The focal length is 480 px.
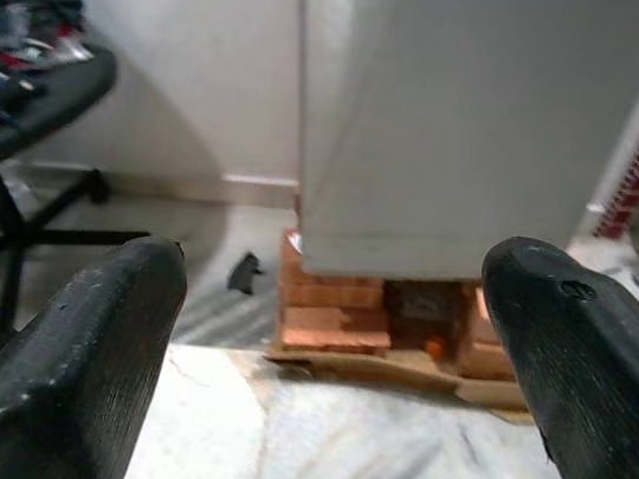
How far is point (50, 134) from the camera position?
0.860 metres

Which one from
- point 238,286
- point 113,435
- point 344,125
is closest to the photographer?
point 113,435

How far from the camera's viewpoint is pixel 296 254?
0.934m

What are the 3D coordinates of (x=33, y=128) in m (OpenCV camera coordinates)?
(-0.500, -0.195, 0.825)

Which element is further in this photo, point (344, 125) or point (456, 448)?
point (456, 448)

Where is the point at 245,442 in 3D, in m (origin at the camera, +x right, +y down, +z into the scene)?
(-0.130, 0.356, 0.841)

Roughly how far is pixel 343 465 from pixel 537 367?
819mm

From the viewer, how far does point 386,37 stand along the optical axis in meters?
0.590

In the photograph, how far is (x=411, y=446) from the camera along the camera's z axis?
2.763 ft

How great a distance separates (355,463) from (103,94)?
83.6 centimetres

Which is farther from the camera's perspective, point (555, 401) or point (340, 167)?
point (340, 167)

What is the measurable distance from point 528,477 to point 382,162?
576 millimetres

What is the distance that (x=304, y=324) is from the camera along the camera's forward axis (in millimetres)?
956

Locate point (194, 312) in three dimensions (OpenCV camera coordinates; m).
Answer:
(-0.276, 0.162, 1.059)

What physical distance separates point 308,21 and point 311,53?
1.53 inches

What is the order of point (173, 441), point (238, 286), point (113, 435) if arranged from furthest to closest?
point (238, 286) → point (173, 441) → point (113, 435)

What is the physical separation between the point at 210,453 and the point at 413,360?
416mm

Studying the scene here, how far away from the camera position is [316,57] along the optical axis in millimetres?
606

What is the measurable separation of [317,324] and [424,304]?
0.850 ft

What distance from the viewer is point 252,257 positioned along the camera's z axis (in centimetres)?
118.5

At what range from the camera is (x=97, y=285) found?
71mm

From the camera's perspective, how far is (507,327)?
93 mm

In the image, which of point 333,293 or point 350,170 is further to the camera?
point 333,293
